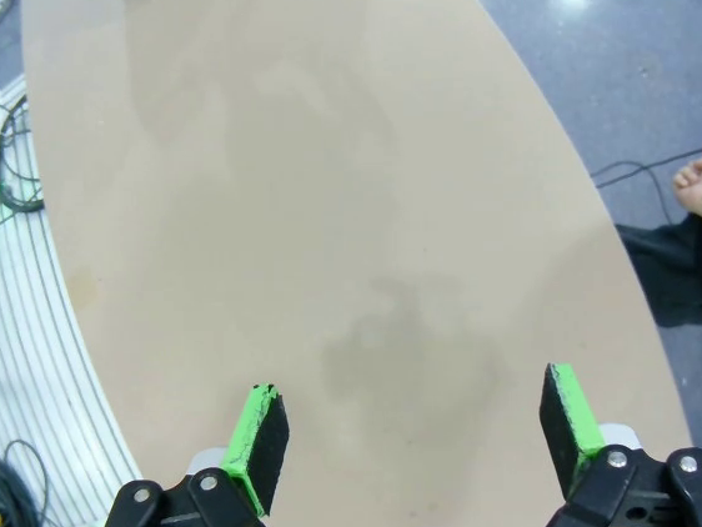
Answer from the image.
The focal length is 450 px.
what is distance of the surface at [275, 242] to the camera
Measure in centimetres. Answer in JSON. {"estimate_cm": 46.0}
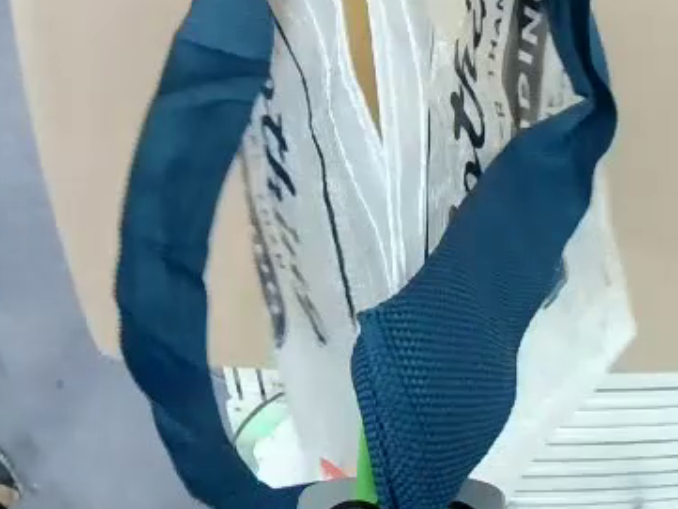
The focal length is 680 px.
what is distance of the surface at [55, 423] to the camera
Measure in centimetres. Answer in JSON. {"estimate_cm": 198.7}
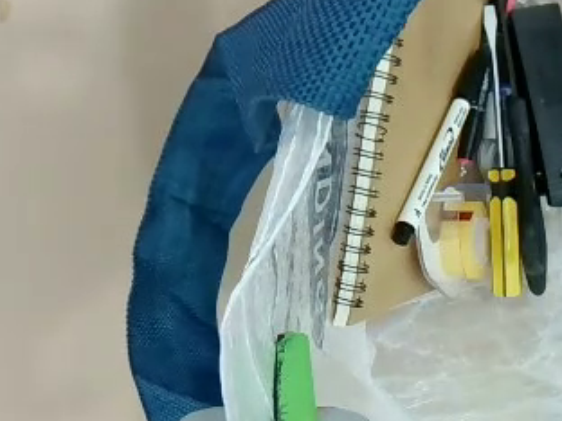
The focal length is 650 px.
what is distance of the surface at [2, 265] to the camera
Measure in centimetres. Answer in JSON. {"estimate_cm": 35.0}
